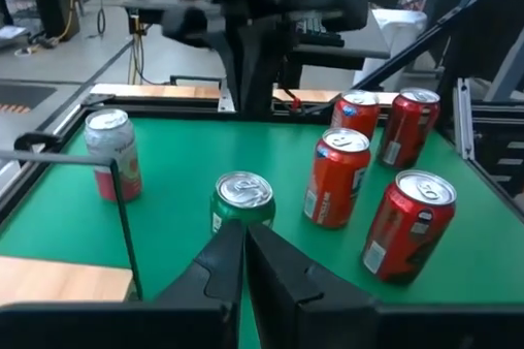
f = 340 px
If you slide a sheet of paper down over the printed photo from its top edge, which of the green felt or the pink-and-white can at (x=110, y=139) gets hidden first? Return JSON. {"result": "the pink-and-white can"}
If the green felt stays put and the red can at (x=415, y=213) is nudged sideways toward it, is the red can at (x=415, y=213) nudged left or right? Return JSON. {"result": "left"}
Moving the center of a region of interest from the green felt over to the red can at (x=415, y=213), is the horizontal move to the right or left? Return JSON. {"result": "right"}
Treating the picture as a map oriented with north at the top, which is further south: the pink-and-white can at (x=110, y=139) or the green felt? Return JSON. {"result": "the green felt"}
